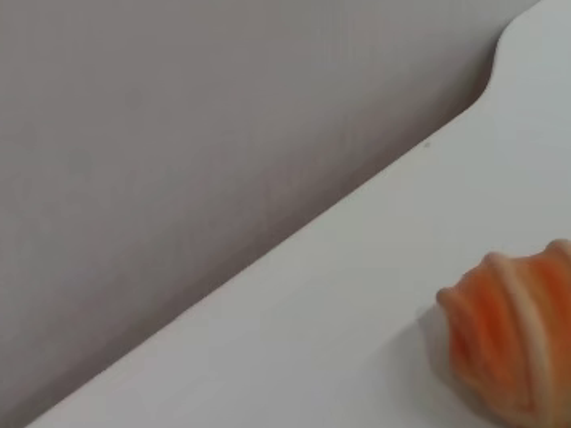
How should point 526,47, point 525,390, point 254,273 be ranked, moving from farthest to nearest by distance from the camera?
point 526,47
point 254,273
point 525,390

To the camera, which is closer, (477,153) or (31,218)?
(31,218)

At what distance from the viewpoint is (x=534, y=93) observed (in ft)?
1.318

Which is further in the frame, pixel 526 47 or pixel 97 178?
pixel 526 47

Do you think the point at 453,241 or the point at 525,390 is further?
the point at 453,241

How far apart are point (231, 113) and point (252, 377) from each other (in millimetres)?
90

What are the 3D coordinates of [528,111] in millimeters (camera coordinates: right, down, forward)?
(98, -41, 394)

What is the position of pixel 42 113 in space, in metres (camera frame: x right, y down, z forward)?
(-0.068, -0.028, 0.276)

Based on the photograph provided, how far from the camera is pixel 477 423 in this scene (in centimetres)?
30.0

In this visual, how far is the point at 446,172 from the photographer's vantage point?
14.71 inches

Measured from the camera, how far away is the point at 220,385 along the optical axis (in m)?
0.313

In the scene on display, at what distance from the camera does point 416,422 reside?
30.2 centimetres

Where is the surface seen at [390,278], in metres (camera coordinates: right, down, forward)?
(0.037, 0.022, 0.340)

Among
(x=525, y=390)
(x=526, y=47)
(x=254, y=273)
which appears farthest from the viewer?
(x=526, y=47)

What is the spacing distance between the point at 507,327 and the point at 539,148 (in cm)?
12.0

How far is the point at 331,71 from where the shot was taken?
0.361 metres

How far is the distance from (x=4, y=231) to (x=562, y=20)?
0.265m

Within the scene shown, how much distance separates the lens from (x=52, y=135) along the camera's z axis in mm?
283

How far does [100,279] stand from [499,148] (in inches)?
6.36

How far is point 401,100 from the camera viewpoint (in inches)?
15.95

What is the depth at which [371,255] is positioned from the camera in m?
0.347

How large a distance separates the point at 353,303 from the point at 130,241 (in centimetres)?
7.9

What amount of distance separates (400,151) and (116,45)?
0.177 metres
